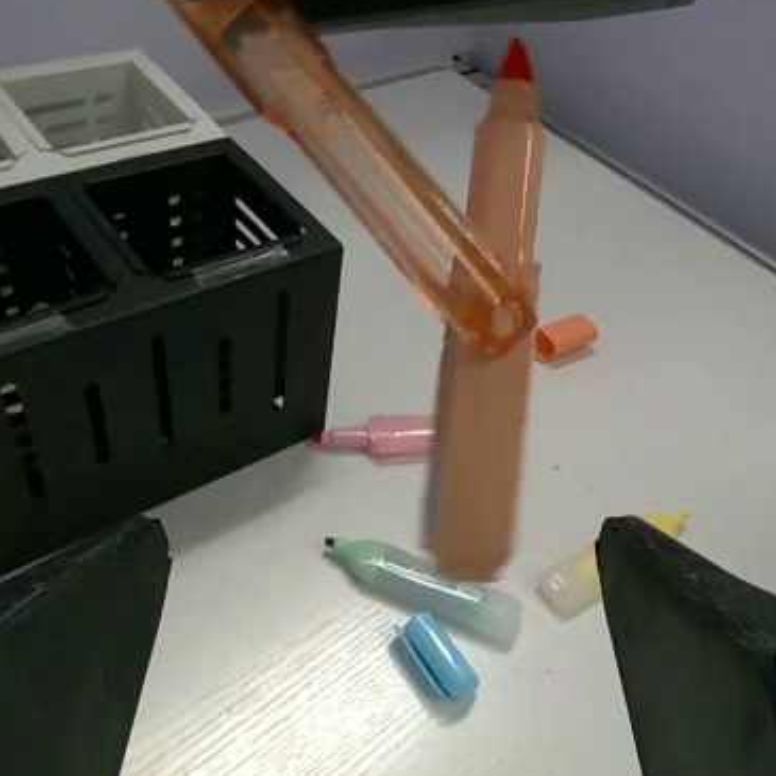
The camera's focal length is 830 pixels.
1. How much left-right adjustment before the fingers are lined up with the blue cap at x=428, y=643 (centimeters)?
Right 1.4 centimetres
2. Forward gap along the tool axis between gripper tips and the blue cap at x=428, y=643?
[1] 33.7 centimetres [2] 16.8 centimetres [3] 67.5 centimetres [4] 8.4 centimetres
4
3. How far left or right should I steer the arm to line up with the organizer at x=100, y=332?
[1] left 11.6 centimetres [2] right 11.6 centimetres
1
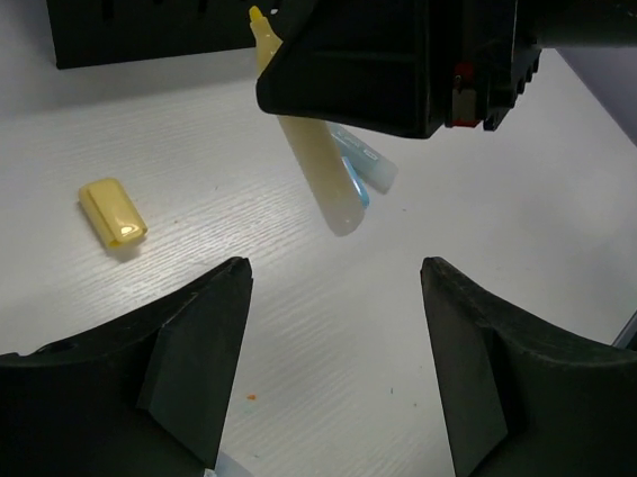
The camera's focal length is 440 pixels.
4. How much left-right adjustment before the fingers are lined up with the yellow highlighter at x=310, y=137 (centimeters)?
Left 1.2 centimetres
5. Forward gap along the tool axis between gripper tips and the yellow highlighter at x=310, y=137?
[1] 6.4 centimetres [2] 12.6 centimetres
1
